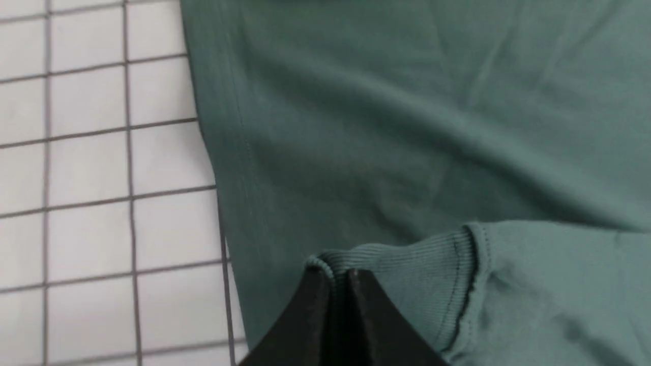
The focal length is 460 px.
Say the depth of point (303, 147). Spell it out.
Ten inches.

Point (157, 257) is how far from the camera? Spell it out.
Ten inches.

Tell me the distance from the camera to point (478, 125). Spell it out.
Ten inches.

Check whether the distance from the camera to point (160, 263) is below 20 inches. Reply YES or NO.
YES.

